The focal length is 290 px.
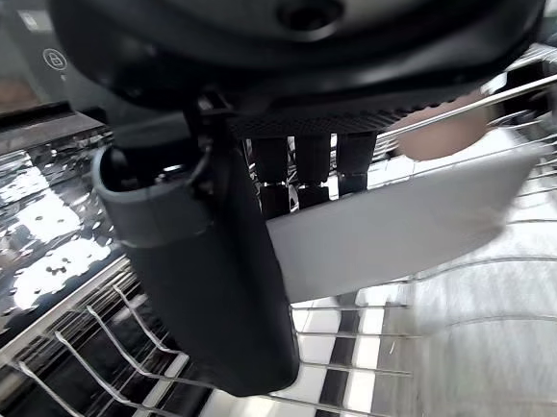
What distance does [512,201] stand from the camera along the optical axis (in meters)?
0.106

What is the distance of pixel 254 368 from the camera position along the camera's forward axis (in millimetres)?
73

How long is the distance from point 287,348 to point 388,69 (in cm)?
6.7

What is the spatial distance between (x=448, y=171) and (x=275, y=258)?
7.3 cm

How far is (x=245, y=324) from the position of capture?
6.5 centimetres

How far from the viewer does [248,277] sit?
0.198 ft

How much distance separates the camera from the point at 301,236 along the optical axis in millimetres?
106

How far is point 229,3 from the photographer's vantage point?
1.64 inches

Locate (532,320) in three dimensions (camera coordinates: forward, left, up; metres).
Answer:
(0.202, -0.180, -0.080)

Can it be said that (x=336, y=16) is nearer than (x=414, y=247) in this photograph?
Yes

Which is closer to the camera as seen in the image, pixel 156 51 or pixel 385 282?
pixel 156 51

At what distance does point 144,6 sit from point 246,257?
0.044 metres

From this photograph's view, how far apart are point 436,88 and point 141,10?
4.8 cm

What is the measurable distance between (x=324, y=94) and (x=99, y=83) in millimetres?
37

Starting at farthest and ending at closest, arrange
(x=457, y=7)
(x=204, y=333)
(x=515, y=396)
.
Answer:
1. (x=515, y=396)
2. (x=204, y=333)
3. (x=457, y=7)

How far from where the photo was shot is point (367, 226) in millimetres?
105

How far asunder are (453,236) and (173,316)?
0.100 metres

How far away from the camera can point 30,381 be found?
14.4 centimetres

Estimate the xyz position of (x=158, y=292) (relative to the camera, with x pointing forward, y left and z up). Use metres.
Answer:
(0.059, 0.025, -0.018)

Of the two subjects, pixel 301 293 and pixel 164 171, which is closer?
pixel 164 171

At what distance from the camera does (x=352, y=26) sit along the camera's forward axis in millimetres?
45

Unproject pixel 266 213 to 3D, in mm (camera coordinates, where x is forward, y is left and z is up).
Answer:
(123, 5, -2)

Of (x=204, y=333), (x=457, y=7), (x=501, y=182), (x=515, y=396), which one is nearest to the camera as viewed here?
(x=457, y=7)
